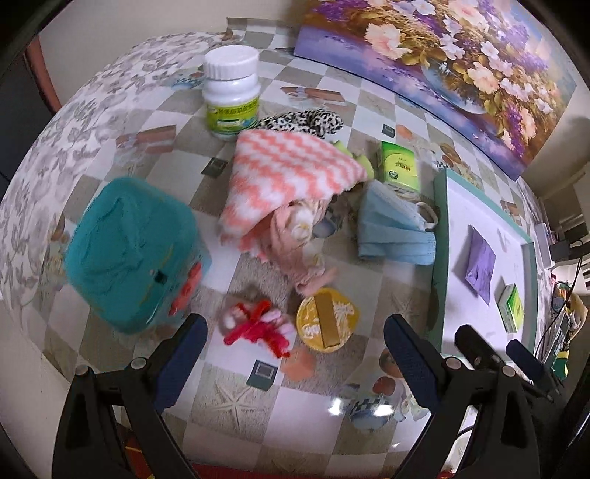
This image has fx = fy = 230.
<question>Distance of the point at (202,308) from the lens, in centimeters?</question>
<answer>17.7 cm</answer>
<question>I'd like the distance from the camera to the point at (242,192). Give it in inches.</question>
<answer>5.5 in</answer>
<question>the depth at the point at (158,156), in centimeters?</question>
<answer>21.0 cm</answer>
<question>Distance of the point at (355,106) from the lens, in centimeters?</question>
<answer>28.3 cm</answer>
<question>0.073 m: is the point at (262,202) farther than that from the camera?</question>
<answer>yes</answer>
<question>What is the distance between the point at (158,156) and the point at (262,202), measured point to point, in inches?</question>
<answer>6.7 in</answer>
